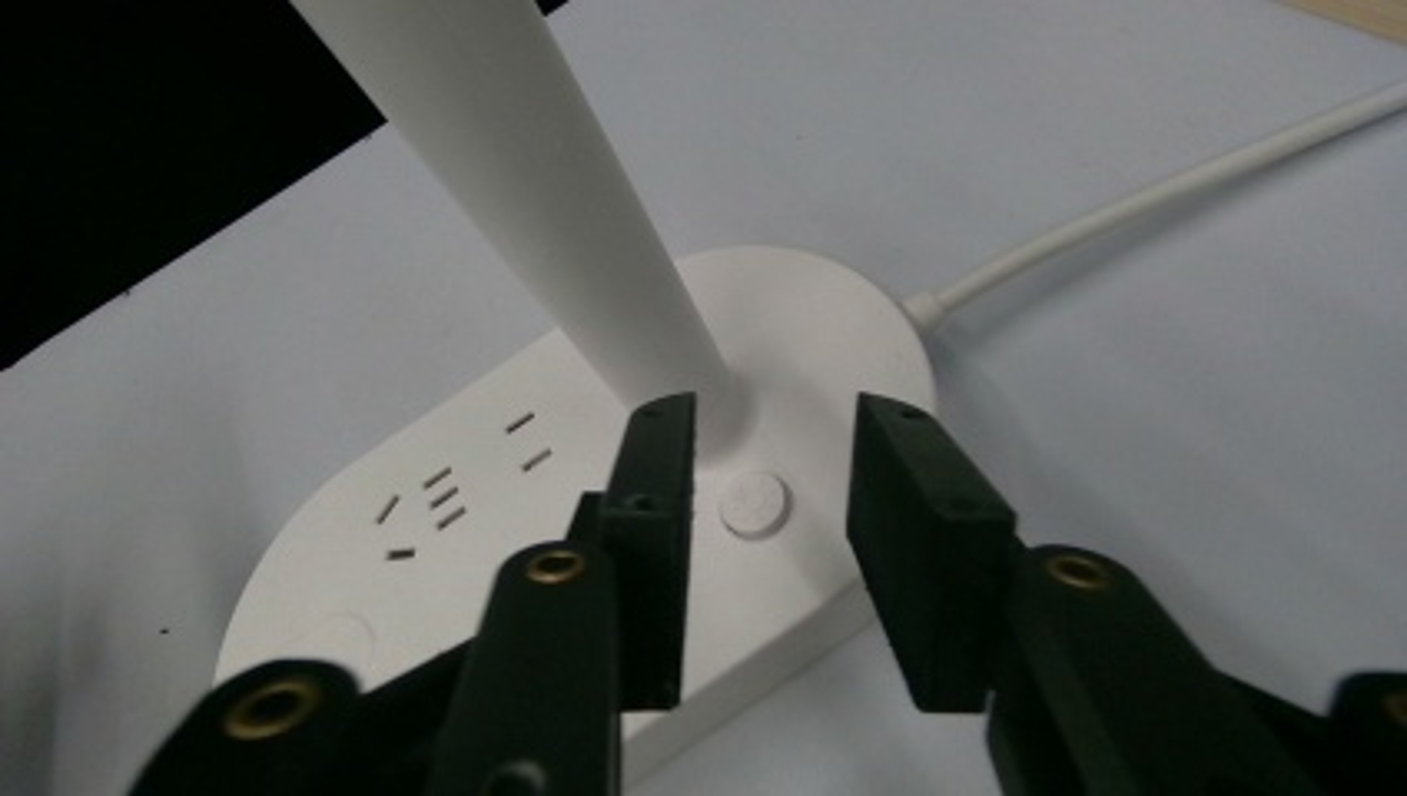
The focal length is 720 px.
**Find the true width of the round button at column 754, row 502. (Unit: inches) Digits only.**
0.5

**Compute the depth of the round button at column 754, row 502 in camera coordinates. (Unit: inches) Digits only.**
5.7

